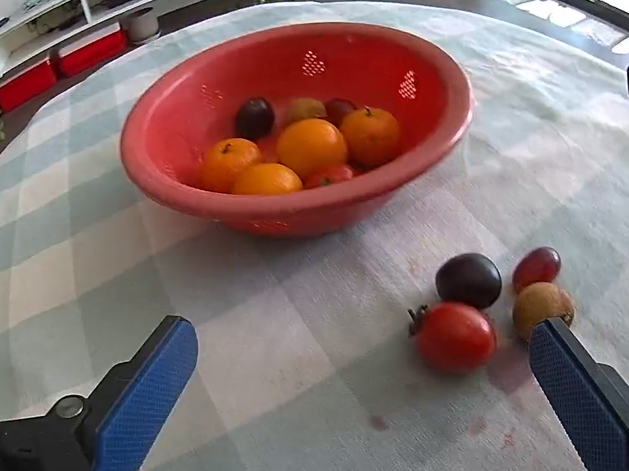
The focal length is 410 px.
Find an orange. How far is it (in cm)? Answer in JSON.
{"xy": [372, 130], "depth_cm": 23.0}
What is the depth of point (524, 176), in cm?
23.6
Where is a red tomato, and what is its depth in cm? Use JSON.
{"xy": [456, 337], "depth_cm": 14.2}
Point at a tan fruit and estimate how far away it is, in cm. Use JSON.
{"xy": [539, 301], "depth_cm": 15.2}
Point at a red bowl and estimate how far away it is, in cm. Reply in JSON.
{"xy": [368, 65], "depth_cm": 27.4}
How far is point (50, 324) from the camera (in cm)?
16.9
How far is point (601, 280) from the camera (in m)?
0.181
